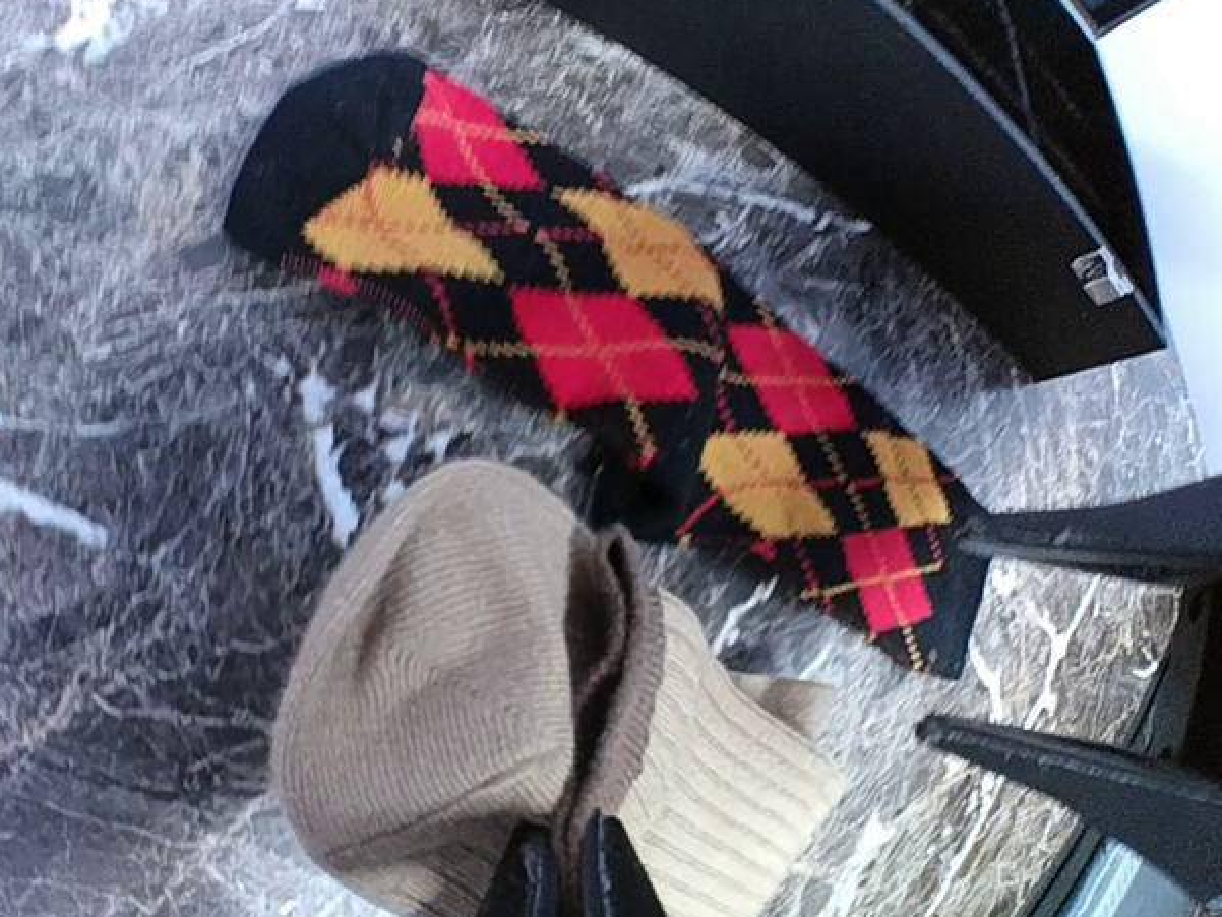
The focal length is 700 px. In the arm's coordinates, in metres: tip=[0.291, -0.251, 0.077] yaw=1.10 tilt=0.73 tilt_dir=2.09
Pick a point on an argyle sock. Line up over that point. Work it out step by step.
Argyle sock: pixel (389, 184)
Spot straight below the gripper: (442, 756)
Gap right in the picture ~ -0.020 m
Gap up in the picture ~ 0.134 m
Picture right, in the arm's axes = (cos(yaw), sin(yaw)) = (cos(1.10), sin(1.10)) = (0.454, 0.891)
Picture up, in the arm's axes = (-sin(yaw), cos(yaw)) = (-0.891, 0.454)
Move = gap right * picture right + gap up * picture up = -0.020 * (0.454, 0.891) + 0.134 * (-0.891, 0.454) = (-0.128, 0.043) m
New position = tip + move = (0.291, -0.251) + (-0.128, 0.043) = (0.163, -0.208) m
Distance to move = sqrt((-0.128)**2 + 0.043**2) = 0.135 m
Lined up already (within 0.02 m)? 0.135 >= 0.02, so no
